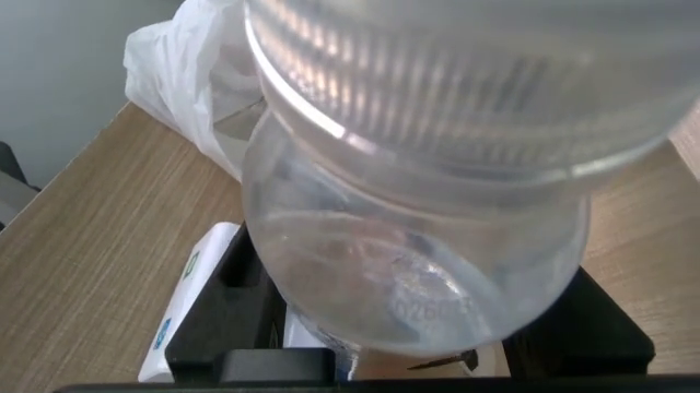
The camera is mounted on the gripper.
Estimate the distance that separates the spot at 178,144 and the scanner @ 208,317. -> 26.9 centimetres
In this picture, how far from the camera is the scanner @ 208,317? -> 7.4 centimetres
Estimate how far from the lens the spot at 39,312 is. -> 20.6 centimetres
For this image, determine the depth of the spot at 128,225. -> 25.4 centimetres
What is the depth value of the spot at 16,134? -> 84.7 centimetres
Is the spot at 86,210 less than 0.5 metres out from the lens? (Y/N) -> Y
